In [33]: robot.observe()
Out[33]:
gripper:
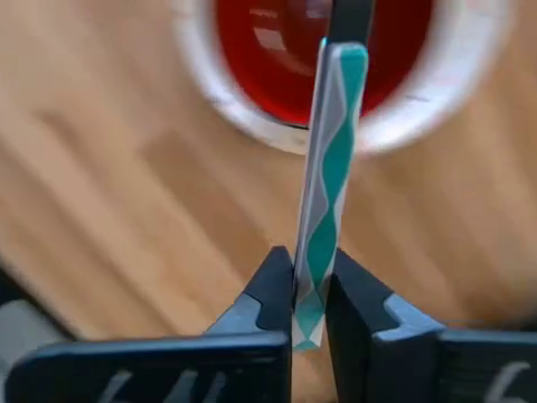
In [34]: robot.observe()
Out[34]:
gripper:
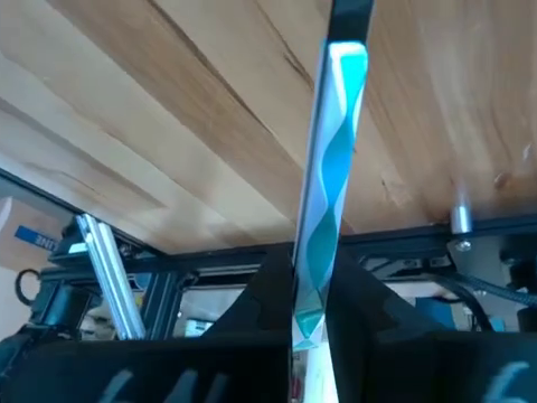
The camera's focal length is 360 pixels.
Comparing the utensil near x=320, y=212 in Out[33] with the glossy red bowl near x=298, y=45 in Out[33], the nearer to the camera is the utensil.
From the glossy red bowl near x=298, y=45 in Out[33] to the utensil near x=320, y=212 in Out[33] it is 17.3 centimetres.
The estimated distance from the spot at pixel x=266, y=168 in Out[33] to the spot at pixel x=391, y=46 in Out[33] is 12.4 centimetres.
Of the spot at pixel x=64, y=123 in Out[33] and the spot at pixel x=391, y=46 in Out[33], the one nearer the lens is the spot at pixel x=391, y=46 in Out[33].
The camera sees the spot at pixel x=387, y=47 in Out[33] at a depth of 19.5 centimetres.
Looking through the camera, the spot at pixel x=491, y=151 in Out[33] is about 25.7 centimetres away.
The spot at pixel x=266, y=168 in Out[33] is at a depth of 28.1 centimetres.
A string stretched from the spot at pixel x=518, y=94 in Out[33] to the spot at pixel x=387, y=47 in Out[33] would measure 11.5 centimetres.
